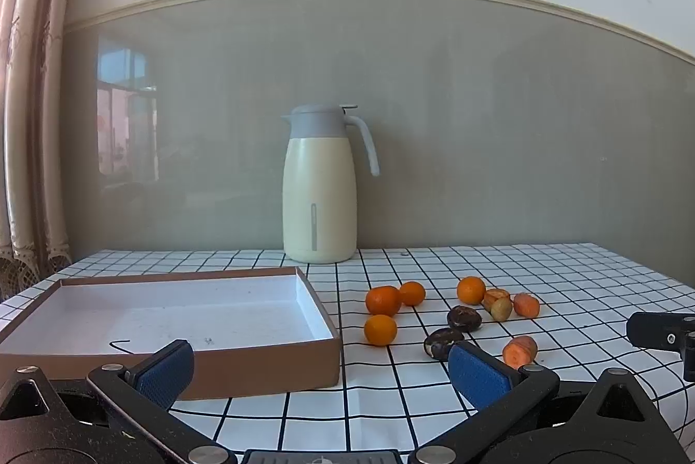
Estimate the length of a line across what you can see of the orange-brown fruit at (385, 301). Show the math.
Actual span ≈ 4.2 cm
Edges: (365, 301), (400, 301)
Span in pixels = 400 − 365 = 35 px
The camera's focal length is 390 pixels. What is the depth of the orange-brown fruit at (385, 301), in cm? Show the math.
Distance from the camera = focal length × actual span ÷ span in pixels = 390 × 4.2 ÷ 35 = 46.8 cm
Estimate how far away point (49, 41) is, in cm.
60.7
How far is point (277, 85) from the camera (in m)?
0.73
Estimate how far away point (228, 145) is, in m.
0.76
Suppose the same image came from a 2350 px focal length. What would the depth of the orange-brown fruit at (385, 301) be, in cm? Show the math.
Distance from the camera = focal length × actual span ÷ span in pixels = 2350 × 4.2 ÷ 35 = 282.0 cm
